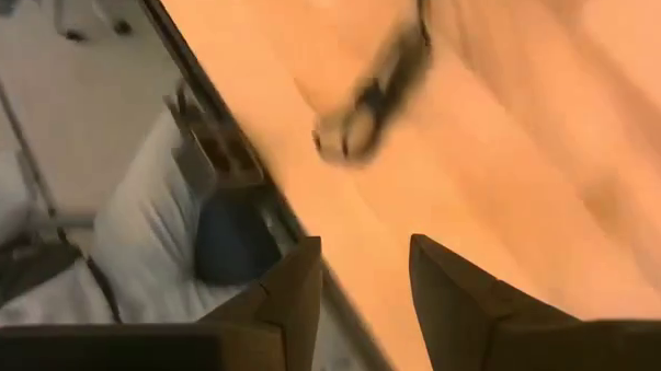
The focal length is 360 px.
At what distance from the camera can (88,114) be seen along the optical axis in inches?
70.33

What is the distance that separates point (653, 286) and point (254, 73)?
10.74 inches

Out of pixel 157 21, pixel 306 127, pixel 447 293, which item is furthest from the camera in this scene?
pixel 157 21

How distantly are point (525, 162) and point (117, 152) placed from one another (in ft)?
6.167

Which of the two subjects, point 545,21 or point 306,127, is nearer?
point 545,21

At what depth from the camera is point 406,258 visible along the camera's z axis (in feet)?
0.725

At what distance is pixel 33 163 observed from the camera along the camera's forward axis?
6.762 feet

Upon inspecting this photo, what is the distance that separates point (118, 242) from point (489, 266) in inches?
26.13

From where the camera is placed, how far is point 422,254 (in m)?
0.091

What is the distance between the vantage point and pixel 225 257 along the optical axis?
26.69 inches

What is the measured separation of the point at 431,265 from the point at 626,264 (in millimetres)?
151

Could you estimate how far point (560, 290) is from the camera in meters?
0.185

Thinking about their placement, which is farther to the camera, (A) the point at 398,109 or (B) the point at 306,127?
(B) the point at 306,127

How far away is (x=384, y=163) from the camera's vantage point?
22.8 centimetres

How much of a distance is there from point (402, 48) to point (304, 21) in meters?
0.077

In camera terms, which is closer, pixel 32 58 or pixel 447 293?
pixel 447 293

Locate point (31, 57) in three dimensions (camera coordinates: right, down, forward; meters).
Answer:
(-1.682, -0.721, 2.006)

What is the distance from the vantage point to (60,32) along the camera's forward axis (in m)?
1.792

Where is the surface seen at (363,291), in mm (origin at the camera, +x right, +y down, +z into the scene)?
(22, 71, 236)

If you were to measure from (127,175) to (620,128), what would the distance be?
0.759 metres

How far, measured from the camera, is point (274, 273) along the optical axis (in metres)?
0.078

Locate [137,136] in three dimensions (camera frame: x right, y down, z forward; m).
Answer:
(-0.878, -0.224, 1.620)

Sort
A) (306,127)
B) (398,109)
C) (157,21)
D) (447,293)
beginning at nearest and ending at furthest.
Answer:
(447,293), (398,109), (306,127), (157,21)
